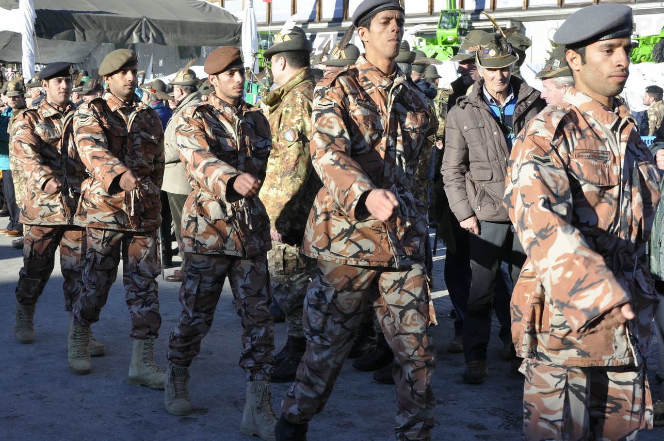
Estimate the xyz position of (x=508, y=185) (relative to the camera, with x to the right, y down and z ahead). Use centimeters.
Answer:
(67, -13, 273)

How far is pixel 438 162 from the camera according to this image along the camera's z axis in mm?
6530

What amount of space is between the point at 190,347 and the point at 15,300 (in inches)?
147

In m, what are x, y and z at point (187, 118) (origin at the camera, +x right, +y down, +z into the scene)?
(-0.83, -0.59, 4.18)

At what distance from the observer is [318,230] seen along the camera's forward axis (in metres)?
3.51

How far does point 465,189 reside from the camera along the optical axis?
5.15 metres

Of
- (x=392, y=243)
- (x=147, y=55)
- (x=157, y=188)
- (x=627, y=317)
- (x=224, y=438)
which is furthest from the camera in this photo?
(x=147, y=55)

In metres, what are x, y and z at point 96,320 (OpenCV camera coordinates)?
(-1.72, 0.73, 5.37)

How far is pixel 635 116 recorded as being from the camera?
15.4 meters

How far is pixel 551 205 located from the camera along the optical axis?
248cm

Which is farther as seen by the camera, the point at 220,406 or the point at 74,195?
the point at 74,195

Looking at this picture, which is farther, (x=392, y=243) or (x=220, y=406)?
(x=220, y=406)

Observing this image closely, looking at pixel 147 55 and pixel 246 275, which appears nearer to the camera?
pixel 246 275

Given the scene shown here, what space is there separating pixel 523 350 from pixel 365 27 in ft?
5.72

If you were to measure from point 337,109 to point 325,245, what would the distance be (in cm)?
65

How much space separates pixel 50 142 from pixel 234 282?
2711mm

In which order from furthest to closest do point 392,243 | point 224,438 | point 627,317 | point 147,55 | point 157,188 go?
point 147,55 → point 157,188 → point 224,438 → point 392,243 → point 627,317

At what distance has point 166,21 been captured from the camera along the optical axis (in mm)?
17214

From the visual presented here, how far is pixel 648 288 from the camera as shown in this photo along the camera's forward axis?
8.95 feet

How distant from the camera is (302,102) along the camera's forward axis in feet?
16.9

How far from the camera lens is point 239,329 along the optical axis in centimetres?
632

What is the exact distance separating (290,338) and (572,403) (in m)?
2.97

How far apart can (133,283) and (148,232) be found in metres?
0.38
